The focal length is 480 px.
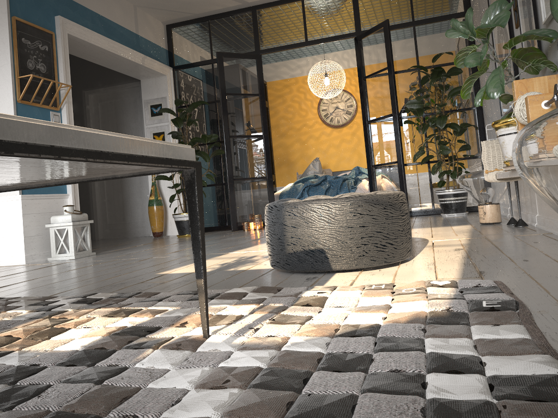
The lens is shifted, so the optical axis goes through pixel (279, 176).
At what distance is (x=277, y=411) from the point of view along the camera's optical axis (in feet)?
2.45

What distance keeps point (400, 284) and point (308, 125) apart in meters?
7.48

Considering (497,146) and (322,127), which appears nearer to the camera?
(497,146)

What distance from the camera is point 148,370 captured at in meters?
1.02

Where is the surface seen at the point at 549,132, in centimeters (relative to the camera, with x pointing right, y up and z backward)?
(24, 4, -43)

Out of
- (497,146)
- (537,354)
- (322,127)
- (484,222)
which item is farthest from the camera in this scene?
(322,127)

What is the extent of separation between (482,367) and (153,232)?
5925 mm

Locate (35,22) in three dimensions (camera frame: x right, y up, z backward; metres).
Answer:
(-2.28, 1.44, -4.50)

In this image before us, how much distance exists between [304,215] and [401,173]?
359 cm

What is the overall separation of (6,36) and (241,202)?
10.3 ft

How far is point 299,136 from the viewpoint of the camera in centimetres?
906

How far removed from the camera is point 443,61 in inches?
228

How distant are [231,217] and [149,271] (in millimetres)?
3213

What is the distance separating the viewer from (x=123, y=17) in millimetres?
5914

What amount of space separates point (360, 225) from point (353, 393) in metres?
1.34

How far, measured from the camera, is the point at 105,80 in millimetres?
7314

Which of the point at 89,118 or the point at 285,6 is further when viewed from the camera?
the point at 89,118

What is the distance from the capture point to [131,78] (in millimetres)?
7183

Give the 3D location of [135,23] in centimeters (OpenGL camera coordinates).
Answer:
(-183, 195, -615)

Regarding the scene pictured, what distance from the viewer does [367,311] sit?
133 cm

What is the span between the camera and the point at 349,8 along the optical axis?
615 cm

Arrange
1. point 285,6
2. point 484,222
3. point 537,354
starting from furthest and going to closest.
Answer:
point 285,6, point 484,222, point 537,354

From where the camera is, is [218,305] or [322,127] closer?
[218,305]
